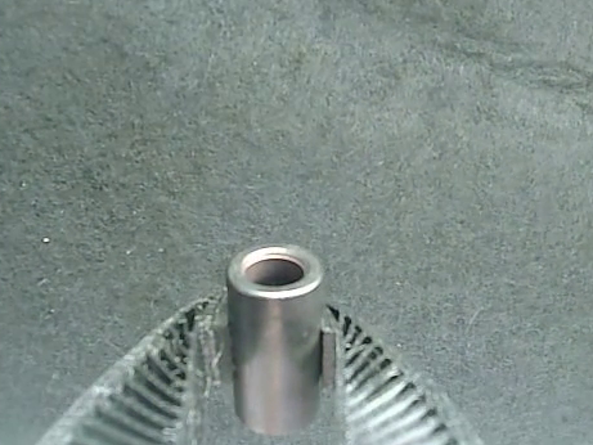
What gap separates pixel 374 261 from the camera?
191 mm

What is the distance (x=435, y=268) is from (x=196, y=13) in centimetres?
11.2

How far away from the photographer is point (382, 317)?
0.626 feet

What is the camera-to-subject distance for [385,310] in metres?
0.191

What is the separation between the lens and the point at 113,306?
16.6cm

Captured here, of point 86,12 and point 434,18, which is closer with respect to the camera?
point 86,12

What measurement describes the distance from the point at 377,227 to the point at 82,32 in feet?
0.349

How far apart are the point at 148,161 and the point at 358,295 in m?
0.078

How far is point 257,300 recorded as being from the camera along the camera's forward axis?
10.9 centimetres

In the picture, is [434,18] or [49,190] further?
[434,18]

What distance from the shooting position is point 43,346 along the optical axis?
161 mm

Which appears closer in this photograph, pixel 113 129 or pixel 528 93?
pixel 113 129

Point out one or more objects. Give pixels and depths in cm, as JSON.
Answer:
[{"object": "sleeve", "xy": [275, 360], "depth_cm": 11.5}]

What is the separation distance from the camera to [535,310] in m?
0.208

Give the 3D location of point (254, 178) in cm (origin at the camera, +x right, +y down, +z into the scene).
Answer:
(-1.3, -1.4, 17.9)

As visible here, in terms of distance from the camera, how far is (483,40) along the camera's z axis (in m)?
0.206

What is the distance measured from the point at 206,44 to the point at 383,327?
10.5 centimetres

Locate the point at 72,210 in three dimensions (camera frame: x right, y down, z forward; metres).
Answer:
(-0.063, -0.003, 0.164)
